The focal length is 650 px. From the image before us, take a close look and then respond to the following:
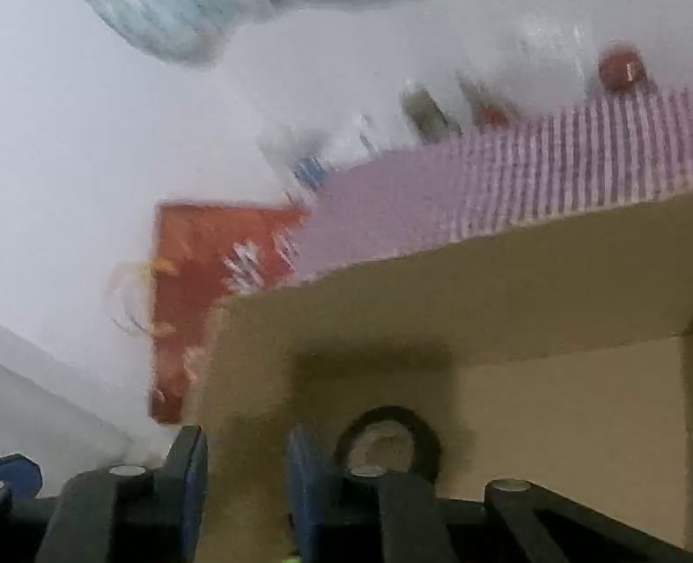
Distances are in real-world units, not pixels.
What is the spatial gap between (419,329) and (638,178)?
0.163 meters

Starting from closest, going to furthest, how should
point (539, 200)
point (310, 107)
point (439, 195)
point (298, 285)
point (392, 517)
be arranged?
point (392, 517) < point (298, 285) < point (539, 200) < point (439, 195) < point (310, 107)

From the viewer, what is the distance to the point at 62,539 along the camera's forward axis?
0.228ft

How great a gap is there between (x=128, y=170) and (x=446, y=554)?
93.7 cm

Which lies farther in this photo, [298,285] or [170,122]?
[170,122]

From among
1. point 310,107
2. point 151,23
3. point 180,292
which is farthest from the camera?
point 310,107

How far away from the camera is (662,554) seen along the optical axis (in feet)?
0.226

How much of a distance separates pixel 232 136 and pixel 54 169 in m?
0.366

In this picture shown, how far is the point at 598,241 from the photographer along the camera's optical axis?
0.883 ft

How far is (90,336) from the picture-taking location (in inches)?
33.75

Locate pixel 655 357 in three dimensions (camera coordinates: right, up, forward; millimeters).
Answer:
(160, -38, 312)

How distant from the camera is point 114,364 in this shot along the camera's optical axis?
88.4 cm

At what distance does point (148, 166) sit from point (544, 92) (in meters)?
0.609

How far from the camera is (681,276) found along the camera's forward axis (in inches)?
10.76

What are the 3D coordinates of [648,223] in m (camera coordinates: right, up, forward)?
(0.125, 0.023, 0.252)

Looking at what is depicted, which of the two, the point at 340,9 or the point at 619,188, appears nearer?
the point at 619,188

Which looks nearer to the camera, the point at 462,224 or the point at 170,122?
the point at 462,224

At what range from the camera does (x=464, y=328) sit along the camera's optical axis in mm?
344

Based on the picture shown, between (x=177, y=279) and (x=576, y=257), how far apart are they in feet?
2.149

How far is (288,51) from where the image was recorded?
1013 millimetres

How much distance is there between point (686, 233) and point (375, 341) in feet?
0.599

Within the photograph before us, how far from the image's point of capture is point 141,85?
3.177 ft

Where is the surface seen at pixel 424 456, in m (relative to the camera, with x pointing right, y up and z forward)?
(0.043, -0.092, 0.341)
